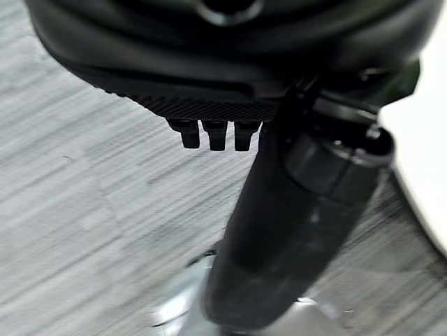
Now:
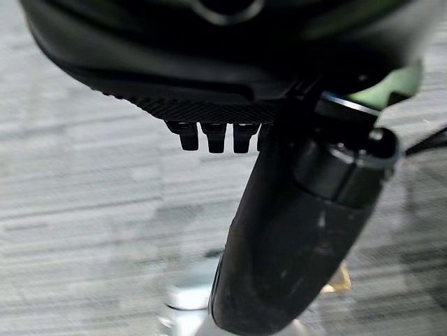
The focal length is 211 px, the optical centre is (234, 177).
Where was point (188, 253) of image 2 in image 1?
[172, 273]
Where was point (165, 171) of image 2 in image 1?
[117, 208]
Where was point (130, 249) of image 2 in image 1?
[114, 297]
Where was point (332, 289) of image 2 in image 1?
hidden
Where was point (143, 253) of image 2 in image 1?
[128, 294]
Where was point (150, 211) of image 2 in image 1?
[118, 252]
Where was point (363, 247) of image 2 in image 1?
hidden
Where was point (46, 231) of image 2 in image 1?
[19, 320]
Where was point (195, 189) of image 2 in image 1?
[154, 211]
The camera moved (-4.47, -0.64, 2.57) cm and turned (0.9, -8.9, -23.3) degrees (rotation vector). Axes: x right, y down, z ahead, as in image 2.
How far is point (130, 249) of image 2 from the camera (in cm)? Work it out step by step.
In image 1: (114, 297)
Lens distortion: small
Corrected for the turn = (114, 297) rotated by (-0.9, 8.9, 23.3) degrees = (119, 244)
Shift in x = 119 - 130 = -11 px
Pixels from centre = 119 - 234 = -115 px
Depth = (focal length · move right - pixels from centre · move ahead) / shift = (211 · (-4.47) - (-115) · 2.57) / (-11) = (-943.17 - (-295.55)) / (-11) = -647.62 / (-11) = 58.9 cm
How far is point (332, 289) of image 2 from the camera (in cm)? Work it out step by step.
In image 1: hidden, so can't triangulate
Depth by eye ≈ 55.4 cm
